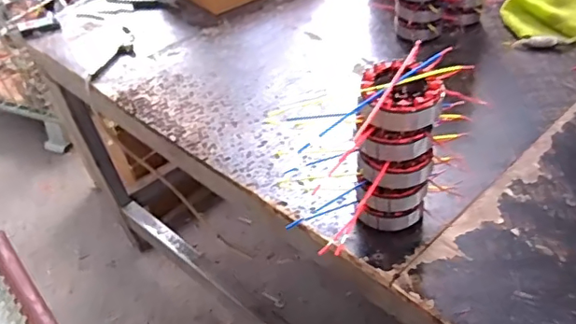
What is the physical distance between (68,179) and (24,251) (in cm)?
27.1

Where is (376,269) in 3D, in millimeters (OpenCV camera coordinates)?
(103, 123, 594)

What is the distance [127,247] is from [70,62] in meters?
0.579

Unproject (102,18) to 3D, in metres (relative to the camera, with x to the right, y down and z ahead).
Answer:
(-0.342, -0.269, 1.140)

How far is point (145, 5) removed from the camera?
116.3cm

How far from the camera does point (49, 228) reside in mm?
1543

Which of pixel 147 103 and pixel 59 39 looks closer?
pixel 147 103

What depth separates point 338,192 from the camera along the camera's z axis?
2.300 ft

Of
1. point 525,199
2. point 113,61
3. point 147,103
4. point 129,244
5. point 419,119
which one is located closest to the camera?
point 419,119

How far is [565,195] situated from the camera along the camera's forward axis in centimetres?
64.8

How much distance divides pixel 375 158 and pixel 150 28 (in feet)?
2.208

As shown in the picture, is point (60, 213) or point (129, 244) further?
point (60, 213)

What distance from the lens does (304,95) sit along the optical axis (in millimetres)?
898

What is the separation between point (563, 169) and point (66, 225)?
1.289 meters

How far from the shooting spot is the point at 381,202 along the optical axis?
0.601m

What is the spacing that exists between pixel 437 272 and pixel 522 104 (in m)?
0.384

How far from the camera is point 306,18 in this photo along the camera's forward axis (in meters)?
1.092

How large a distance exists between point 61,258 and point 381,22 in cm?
97.8

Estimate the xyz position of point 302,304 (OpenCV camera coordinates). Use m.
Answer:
(0.037, 0.343, 1.264)

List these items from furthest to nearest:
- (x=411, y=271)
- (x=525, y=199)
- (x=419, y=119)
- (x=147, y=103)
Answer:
(x=147, y=103), (x=525, y=199), (x=411, y=271), (x=419, y=119)

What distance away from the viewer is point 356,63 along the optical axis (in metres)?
0.948

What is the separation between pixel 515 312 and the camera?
0.527m

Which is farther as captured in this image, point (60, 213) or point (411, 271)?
point (60, 213)
